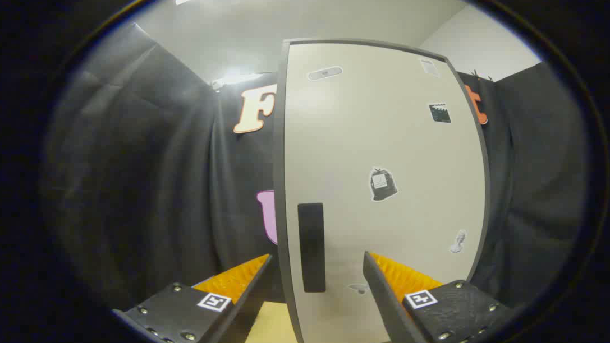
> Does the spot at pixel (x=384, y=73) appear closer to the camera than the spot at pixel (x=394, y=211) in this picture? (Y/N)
N.
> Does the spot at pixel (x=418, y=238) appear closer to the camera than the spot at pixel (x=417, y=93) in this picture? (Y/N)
Y.
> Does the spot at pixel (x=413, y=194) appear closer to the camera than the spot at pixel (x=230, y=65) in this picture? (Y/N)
Y.
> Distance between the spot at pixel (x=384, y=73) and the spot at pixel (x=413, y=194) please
About 22.5 centimetres apart.
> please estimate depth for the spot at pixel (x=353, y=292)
It's 19.8 centimetres away.
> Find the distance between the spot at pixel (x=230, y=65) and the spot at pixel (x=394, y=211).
I'd say 164.5 centimetres.
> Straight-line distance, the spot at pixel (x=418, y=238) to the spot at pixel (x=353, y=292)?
Looks like 12.7 centimetres.
